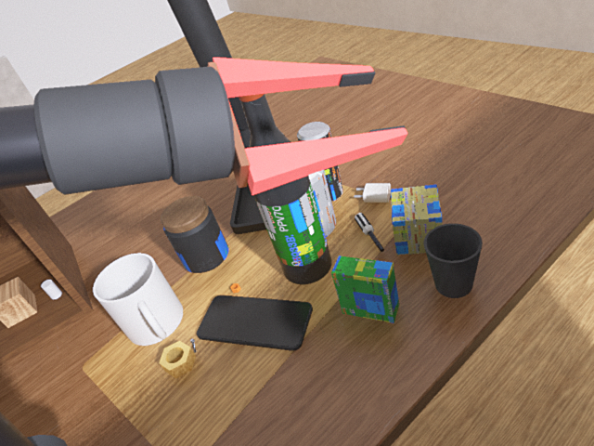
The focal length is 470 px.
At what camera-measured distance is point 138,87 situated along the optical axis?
0.880ft

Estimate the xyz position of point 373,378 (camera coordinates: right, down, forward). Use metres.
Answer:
(0.090, 0.182, 0.547)

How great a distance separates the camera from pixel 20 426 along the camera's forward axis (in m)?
0.61

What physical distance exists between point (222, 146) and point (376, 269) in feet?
1.09

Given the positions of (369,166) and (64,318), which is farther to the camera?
(369,166)

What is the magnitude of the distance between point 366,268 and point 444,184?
290 millimetres

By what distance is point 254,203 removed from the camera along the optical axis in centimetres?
85.4

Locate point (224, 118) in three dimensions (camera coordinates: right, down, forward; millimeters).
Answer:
(-42, -60, 270)

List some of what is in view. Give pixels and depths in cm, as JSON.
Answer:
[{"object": "box", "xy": [414, 216], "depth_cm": 63.5}, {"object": "cap", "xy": [51, 289], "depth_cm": 76.1}, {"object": "jar", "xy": [194, 234], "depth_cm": 69.4}, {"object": "cup", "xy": [453, 248], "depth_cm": 61.1}]

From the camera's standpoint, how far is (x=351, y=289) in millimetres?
581

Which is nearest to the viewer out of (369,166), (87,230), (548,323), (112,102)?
(112,102)

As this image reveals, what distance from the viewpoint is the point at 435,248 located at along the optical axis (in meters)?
0.61

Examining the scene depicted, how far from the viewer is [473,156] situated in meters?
0.81

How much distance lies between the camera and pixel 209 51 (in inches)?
32.24

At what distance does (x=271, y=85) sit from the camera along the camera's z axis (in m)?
0.33

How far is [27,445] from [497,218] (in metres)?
0.63

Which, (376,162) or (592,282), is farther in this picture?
(592,282)

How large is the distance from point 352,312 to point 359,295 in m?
0.04
